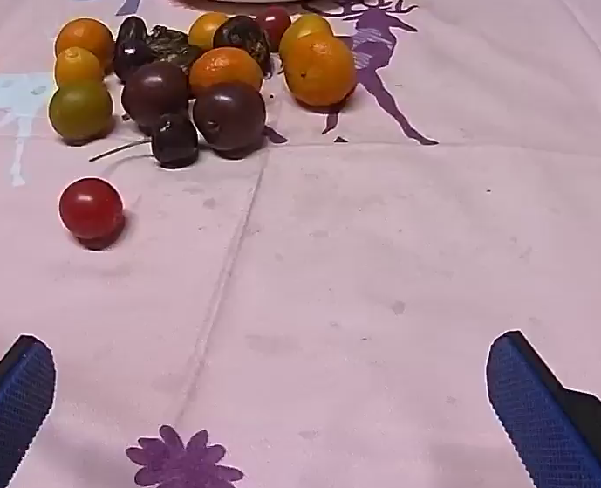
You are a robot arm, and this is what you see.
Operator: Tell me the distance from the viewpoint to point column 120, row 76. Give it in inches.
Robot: 13.7
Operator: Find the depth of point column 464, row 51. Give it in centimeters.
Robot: 36.1
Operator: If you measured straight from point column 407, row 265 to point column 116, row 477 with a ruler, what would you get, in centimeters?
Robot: 14.1
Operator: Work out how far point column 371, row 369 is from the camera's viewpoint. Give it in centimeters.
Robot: 18.5
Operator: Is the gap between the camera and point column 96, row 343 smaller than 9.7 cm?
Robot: no
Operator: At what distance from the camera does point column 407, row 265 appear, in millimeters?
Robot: 224
